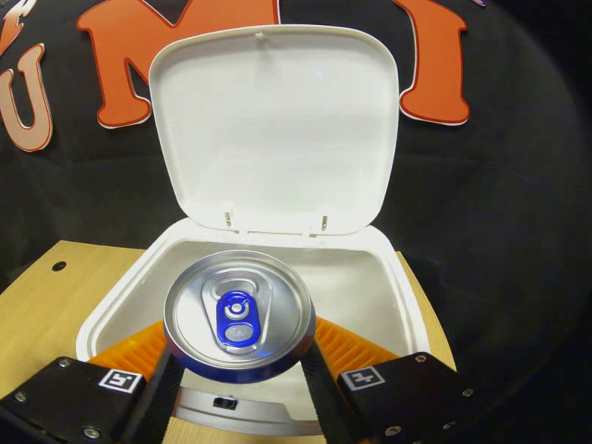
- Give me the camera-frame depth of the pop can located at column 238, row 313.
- Around 77 millimetres
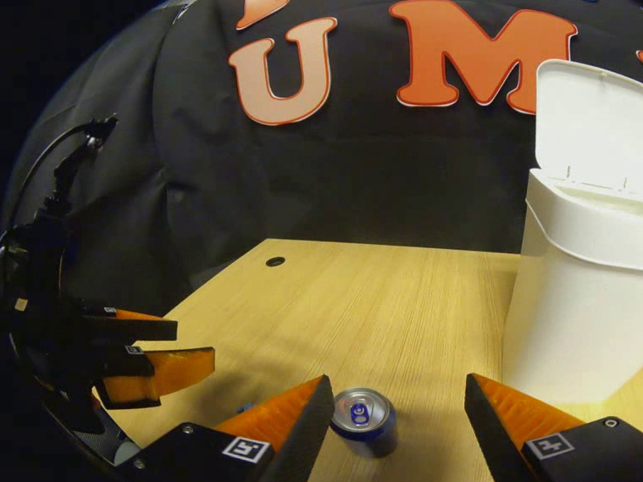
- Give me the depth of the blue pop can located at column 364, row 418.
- Around 167 millimetres
